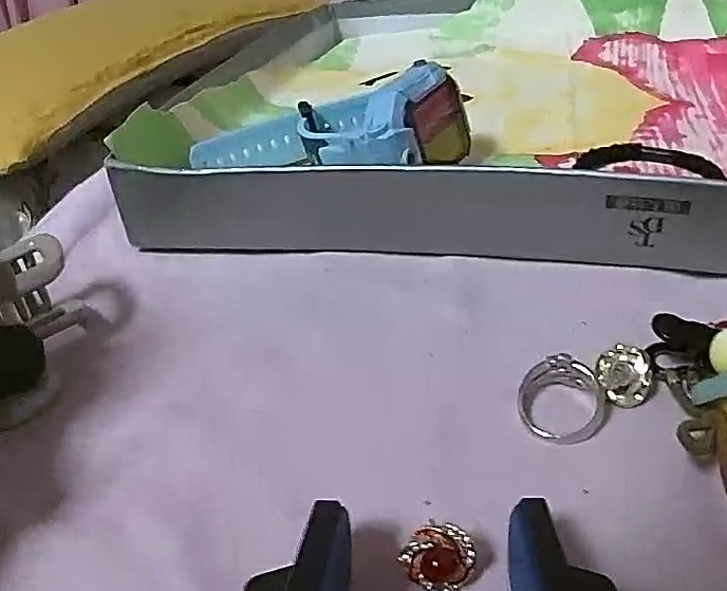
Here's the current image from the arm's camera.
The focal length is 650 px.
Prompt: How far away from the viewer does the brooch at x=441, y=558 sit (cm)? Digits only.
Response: 11.6

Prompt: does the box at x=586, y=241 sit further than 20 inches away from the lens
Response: No.

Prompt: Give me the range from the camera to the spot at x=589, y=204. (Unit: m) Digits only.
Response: 0.169

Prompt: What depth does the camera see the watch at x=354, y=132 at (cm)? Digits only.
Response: 20.2

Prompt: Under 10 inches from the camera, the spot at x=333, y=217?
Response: Yes.

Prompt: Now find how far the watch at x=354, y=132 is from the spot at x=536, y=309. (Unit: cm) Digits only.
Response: 8.0

